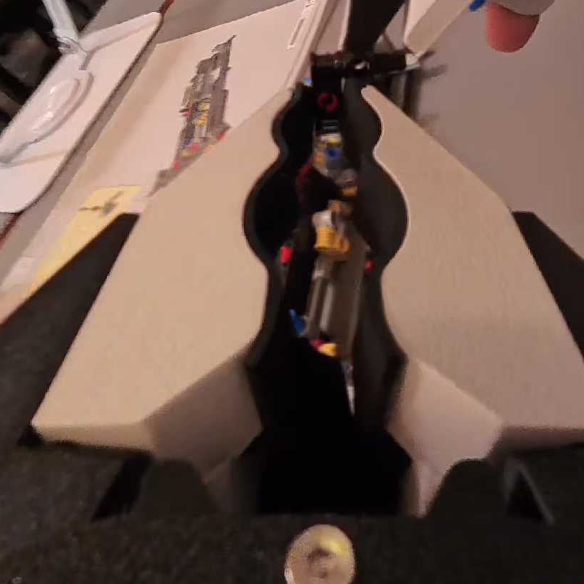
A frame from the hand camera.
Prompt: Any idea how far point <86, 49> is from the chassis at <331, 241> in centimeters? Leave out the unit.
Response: 48.5

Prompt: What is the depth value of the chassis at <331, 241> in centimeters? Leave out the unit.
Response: 22.2

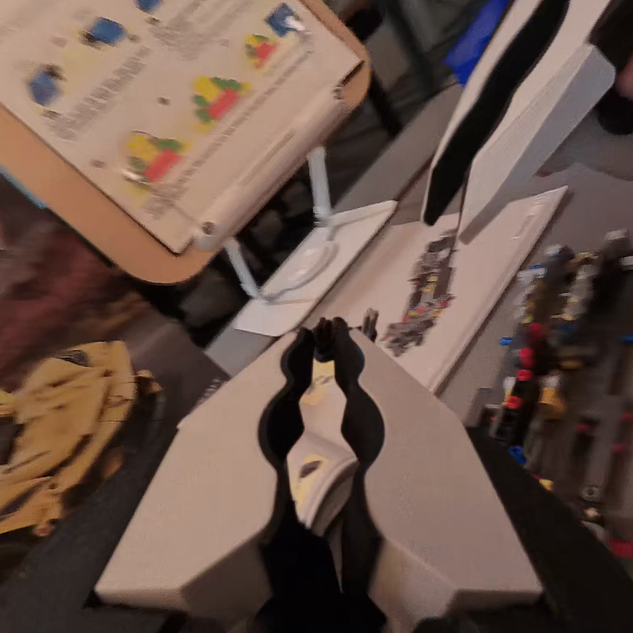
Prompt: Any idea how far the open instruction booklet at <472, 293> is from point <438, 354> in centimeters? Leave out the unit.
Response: 5.9

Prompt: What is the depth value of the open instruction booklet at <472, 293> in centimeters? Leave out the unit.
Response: 33.5

